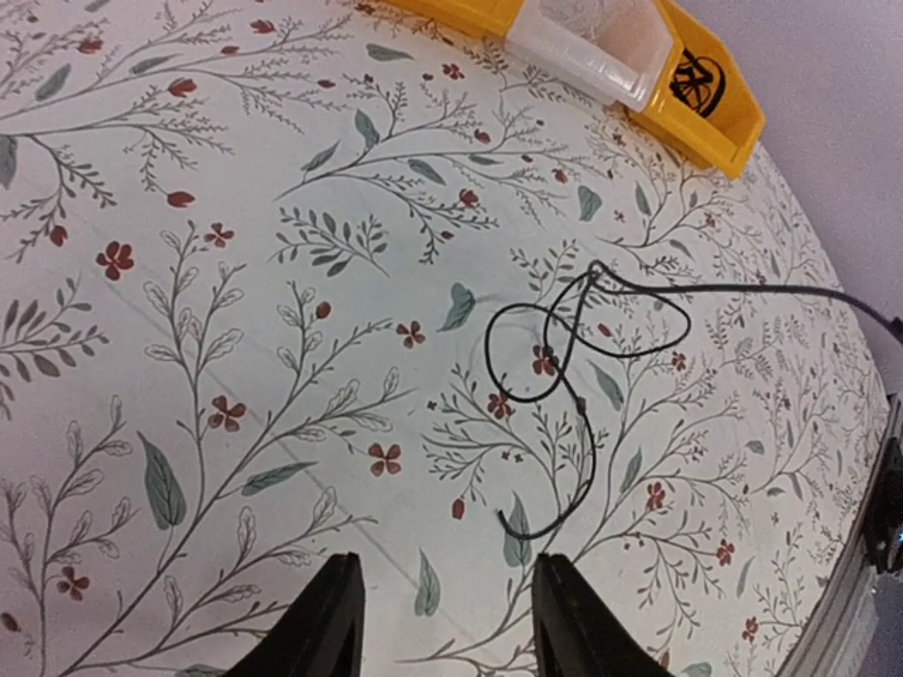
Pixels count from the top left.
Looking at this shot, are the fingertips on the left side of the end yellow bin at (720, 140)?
Yes

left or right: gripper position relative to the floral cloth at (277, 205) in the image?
right

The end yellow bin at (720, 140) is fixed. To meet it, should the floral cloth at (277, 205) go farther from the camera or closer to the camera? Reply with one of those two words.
farther

